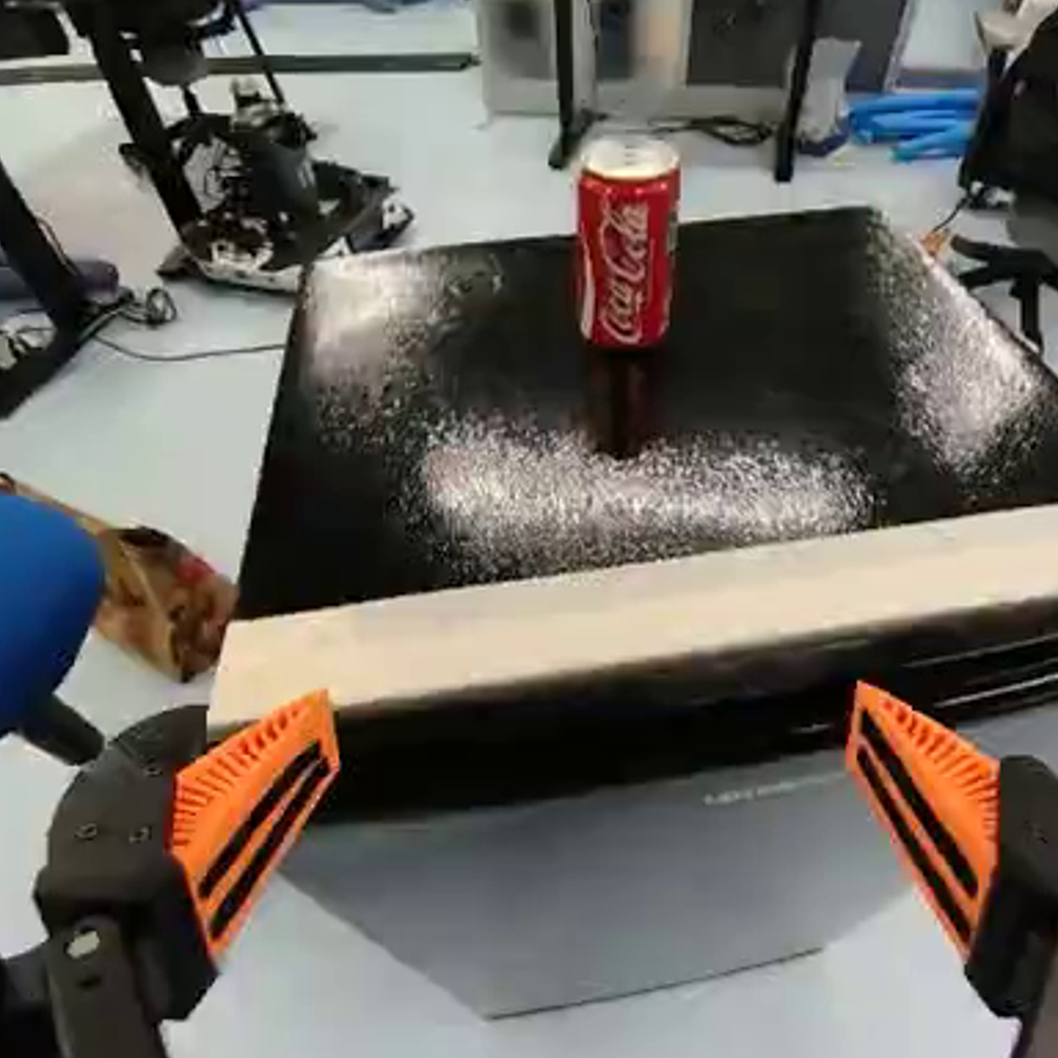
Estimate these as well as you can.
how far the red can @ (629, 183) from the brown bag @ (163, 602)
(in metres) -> 0.999 m
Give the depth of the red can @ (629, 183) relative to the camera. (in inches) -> 13.5 in
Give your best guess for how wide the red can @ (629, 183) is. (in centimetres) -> 5.3 cm
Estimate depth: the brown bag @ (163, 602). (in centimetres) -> 102.4 cm
